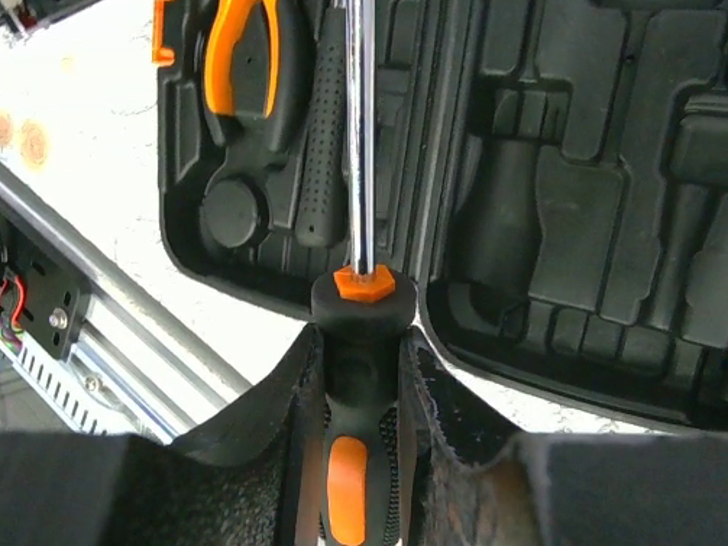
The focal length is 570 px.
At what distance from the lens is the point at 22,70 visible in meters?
0.384

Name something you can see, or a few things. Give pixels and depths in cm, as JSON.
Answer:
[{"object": "screwdriver", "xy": [358, 129], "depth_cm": 11.3}]

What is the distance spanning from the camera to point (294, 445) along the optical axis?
0.238 feet

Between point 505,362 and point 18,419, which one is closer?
point 505,362

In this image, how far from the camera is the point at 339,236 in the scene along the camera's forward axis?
265 mm

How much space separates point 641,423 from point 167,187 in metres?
0.248

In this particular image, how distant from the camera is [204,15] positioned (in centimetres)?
27.1

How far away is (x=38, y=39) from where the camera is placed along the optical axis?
1.216 feet

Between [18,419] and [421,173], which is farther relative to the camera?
[18,419]

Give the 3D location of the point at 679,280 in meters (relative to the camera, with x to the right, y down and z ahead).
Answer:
(0.108, 0.002, 0.192)

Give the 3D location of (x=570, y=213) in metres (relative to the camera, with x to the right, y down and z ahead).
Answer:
(0.076, -0.022, 0.208)

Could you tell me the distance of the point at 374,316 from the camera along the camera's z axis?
0.409 feet

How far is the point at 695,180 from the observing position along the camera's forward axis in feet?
0.614

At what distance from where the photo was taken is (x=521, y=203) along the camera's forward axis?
0.220 meters

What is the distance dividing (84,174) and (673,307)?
1.139 ft

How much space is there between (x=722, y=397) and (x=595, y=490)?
0.624 feet

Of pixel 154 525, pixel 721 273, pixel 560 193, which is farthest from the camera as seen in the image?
pixel 560 193

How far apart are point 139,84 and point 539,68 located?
0.238m
